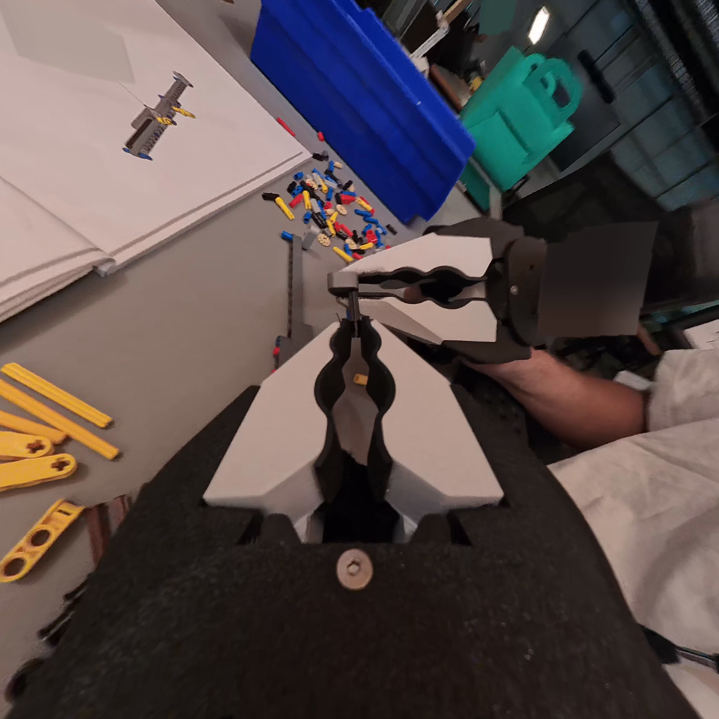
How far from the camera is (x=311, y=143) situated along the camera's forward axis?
14.08 inches

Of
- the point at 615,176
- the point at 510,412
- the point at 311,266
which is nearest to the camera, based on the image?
the point at 311,266

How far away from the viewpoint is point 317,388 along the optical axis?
95 millimetres

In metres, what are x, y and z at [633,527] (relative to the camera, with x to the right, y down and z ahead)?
(0.229, 0.141, 0.252)

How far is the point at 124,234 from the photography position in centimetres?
16.3

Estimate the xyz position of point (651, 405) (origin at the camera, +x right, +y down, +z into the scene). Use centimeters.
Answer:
(29.2, 4.6, 30.1)

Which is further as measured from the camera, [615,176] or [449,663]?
[615,176]

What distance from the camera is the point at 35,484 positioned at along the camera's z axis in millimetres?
104

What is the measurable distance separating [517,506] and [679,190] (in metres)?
7.30

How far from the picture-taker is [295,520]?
7.1cm

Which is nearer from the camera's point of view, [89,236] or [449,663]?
[449,663]

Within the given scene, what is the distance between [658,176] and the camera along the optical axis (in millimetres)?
4837

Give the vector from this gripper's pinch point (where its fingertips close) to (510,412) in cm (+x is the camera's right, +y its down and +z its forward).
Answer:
(15.3, 6.9, 15.4)

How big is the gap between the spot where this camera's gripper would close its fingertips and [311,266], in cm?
12.7

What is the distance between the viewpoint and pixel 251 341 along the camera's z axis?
186 millimetres

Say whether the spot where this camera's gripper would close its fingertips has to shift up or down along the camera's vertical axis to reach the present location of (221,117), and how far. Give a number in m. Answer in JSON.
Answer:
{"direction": "up", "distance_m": 0.199}

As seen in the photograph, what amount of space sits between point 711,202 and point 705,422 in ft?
0.79

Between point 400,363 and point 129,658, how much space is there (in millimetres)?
89

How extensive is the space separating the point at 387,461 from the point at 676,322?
0.76 m

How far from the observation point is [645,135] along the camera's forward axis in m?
4.77

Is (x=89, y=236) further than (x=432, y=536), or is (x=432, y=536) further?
(x=89, y=236)

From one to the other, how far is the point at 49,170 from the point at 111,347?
10.2cm

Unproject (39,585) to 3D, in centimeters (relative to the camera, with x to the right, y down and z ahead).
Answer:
(-10.3, 7.3, 9.7)

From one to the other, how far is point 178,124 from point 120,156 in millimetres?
70

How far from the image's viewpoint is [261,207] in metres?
0.25

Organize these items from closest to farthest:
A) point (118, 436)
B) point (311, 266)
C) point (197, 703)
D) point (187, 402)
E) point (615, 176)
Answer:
point (197, 703) < point (118, 436) < point (187, 402) < point (311, 266) < point (615, 176)

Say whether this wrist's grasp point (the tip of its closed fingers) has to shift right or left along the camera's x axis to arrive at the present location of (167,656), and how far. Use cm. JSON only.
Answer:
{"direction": "left", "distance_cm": 2.6}
